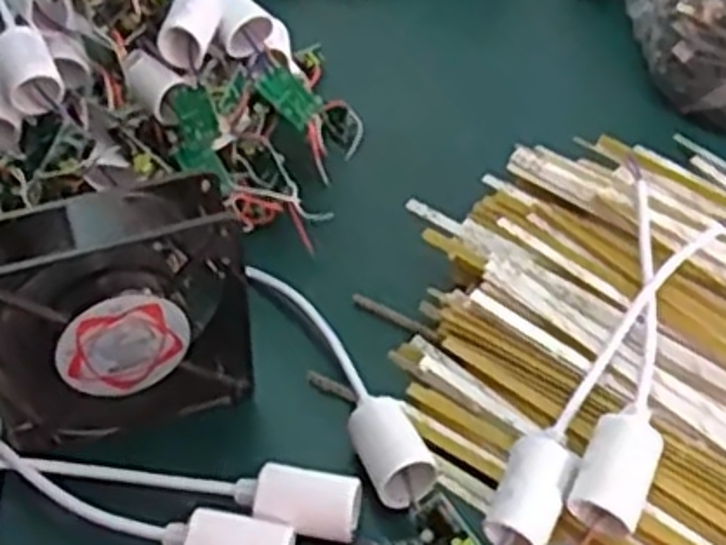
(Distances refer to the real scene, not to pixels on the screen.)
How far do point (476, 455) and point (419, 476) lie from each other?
3.5 centimetres

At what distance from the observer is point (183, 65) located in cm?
57.9

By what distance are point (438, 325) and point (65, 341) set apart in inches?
7.47

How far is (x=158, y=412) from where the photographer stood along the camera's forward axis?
512 mm

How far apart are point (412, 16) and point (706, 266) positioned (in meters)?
0.41

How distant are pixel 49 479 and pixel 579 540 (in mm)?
239

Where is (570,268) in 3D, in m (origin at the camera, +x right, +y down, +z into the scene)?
(0.104, -0.003, 0.534)

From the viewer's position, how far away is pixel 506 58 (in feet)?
2.77

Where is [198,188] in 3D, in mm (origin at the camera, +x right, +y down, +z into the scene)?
(-75, -39, 469)

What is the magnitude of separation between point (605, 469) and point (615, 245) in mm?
133

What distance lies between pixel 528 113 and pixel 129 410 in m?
0.44

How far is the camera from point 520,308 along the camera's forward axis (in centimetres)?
52.8

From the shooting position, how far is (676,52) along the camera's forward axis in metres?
0.69

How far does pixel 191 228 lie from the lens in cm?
44.6

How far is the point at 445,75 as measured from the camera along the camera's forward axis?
82.6 cm

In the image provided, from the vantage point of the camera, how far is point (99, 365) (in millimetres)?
472

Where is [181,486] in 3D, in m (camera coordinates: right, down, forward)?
(-0.082, 0.095, 0.473)

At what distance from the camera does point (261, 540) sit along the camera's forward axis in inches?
17.57
